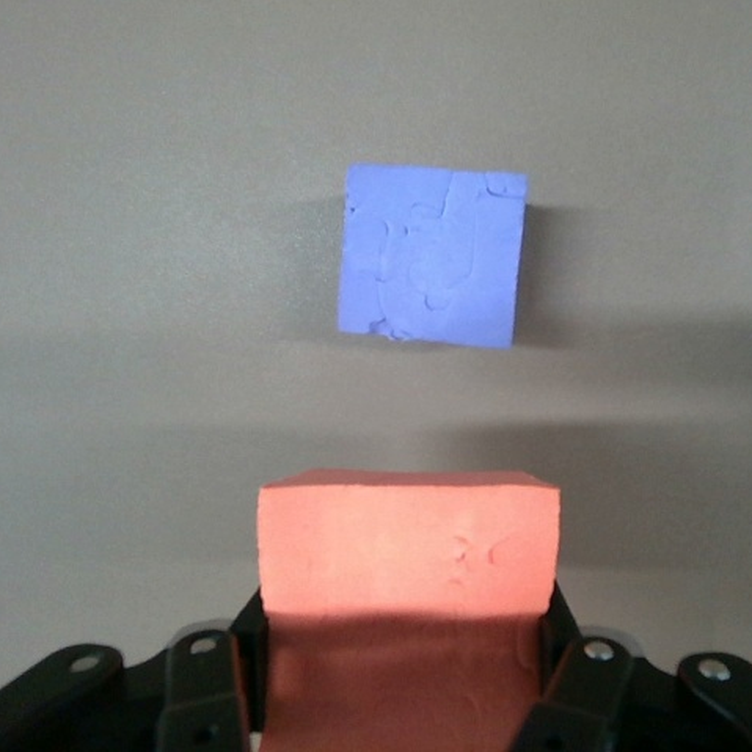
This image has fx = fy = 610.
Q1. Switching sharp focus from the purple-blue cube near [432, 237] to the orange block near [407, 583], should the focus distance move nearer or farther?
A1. nearer

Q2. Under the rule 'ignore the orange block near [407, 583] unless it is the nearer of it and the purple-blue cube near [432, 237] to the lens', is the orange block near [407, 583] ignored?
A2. no

